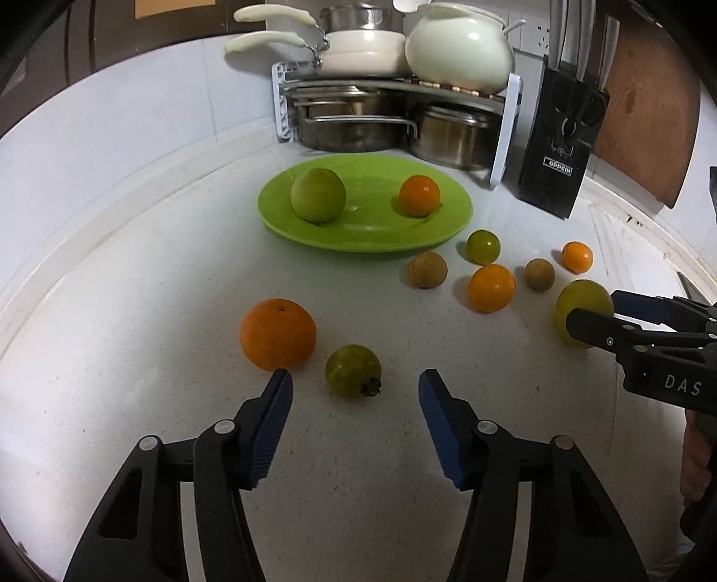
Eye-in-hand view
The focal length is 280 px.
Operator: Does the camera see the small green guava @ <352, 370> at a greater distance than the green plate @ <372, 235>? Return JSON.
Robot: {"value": false}
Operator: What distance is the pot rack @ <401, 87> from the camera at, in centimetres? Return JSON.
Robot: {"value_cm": 28.1}
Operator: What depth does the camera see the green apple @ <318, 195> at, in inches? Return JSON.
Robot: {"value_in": 8.5}
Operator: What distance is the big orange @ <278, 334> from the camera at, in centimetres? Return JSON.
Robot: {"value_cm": 13.3}
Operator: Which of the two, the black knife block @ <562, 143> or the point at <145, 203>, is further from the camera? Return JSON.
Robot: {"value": "point at <145, 203>"}
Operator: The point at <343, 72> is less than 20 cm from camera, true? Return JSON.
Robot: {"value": false}
